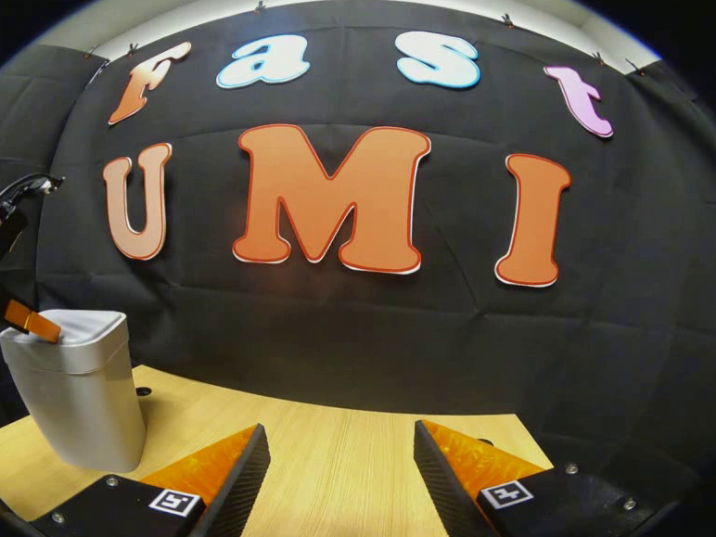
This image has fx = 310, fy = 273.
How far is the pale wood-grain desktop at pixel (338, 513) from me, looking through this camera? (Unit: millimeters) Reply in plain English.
The depth of the pale wood-grain desktop at pixel (338, 513) is 283 mm.
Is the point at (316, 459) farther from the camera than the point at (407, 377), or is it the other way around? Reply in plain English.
Comparing the point at (407, 377) and the point at (316, 459), the more distant object is the point at (407, 377).
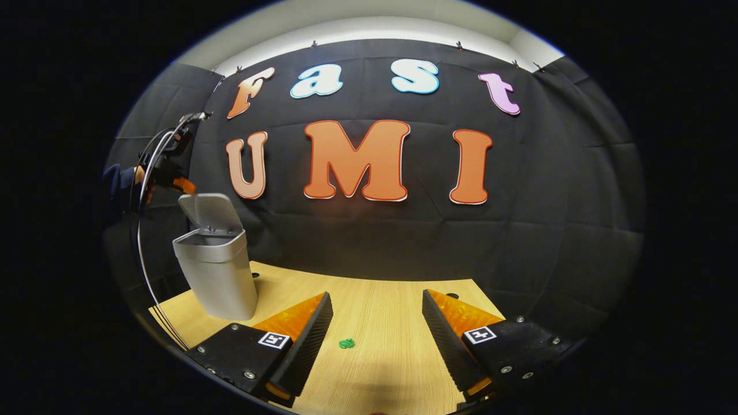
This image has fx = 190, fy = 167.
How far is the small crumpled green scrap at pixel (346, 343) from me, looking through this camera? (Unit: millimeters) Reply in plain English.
The depth of the small crumpled green scrap at pixel (346, 343) is 337 mm.
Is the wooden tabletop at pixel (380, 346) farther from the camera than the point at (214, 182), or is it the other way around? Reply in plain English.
Comparing the point at (214, 182) and the wooden tabletop at pixel (380, 346), the more distant object is the point at (214, 182).
